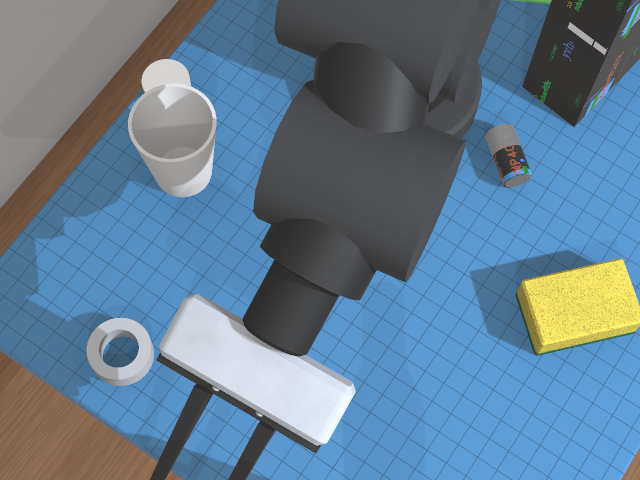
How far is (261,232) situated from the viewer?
100.5cm

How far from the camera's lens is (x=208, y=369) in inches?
31.03

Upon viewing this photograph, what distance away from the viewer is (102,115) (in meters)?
1.740

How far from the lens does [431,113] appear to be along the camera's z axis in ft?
3.313

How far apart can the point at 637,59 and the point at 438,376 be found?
351 millimetres

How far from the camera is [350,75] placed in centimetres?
74.0

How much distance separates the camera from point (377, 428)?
94.2 centimetres

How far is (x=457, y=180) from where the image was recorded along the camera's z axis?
3.363 ft

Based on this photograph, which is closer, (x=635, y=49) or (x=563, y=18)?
(x=563, y=18)

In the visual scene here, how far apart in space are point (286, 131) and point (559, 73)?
35.2 centimetres

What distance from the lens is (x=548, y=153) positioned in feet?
3.398

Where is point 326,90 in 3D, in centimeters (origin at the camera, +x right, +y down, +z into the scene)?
(0.4, -9.6, 75.2)

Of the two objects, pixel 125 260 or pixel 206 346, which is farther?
pixel 125 260

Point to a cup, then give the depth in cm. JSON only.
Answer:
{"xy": [174, 135], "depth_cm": 101.3}

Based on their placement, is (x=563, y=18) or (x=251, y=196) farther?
(x=251, y=196)

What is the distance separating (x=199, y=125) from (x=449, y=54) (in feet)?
0.966

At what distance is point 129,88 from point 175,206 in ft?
2.582

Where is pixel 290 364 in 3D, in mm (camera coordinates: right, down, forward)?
(-20, 83, 780)
